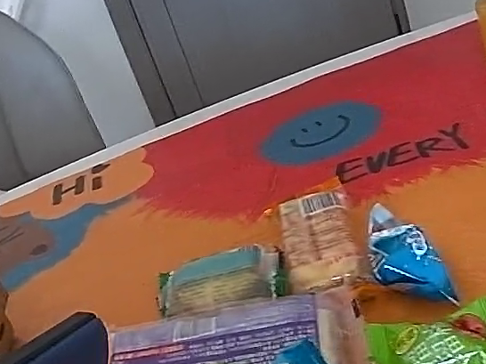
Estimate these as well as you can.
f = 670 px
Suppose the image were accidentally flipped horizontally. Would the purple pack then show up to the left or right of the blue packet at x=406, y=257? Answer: right
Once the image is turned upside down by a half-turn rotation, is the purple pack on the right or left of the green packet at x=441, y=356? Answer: right
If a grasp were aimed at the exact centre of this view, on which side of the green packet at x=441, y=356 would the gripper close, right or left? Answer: left
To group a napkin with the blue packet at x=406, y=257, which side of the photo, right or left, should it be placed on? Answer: right
